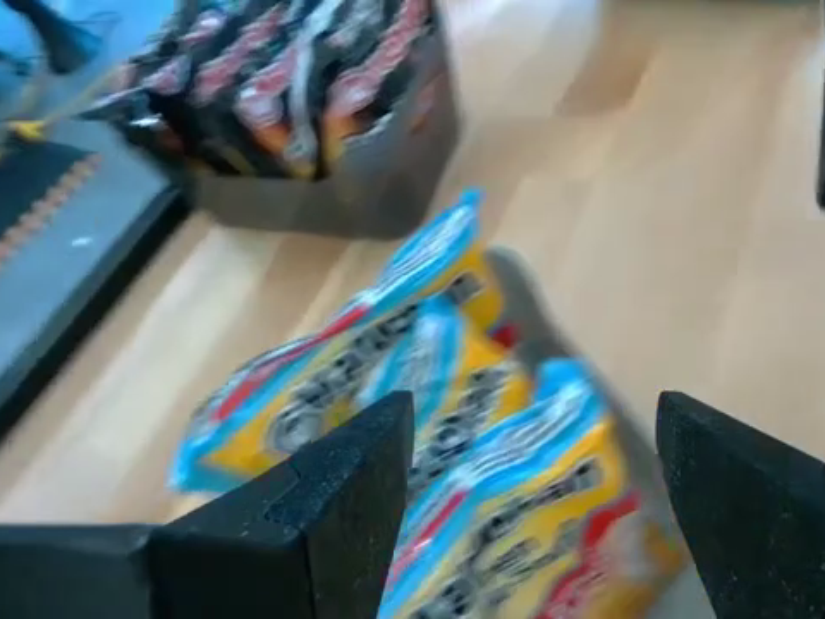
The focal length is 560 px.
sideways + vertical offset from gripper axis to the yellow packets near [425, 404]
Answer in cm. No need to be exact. Left by 3 centimetres, down by 4 centimetres
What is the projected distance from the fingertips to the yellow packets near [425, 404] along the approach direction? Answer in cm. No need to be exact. 7 centimetres
